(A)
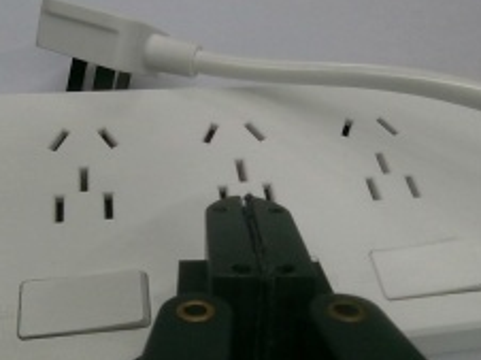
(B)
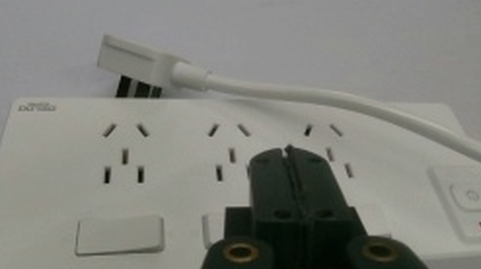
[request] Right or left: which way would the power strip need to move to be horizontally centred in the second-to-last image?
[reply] left
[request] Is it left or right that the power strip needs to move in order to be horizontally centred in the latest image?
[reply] right
